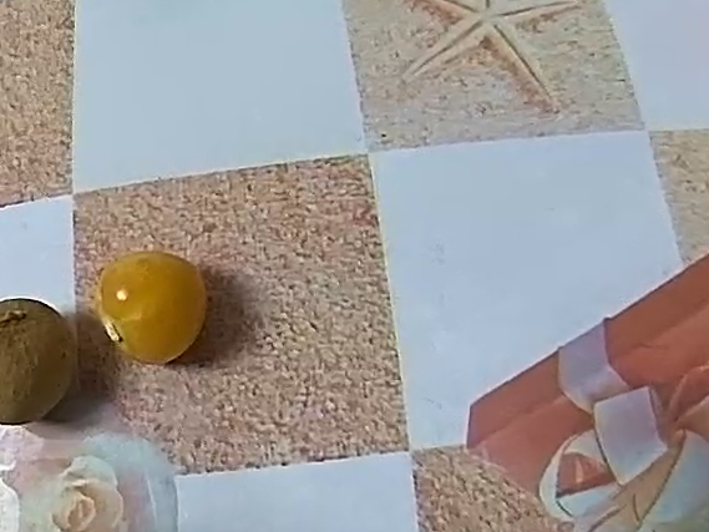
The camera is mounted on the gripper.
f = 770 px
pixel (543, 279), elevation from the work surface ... 0 mm
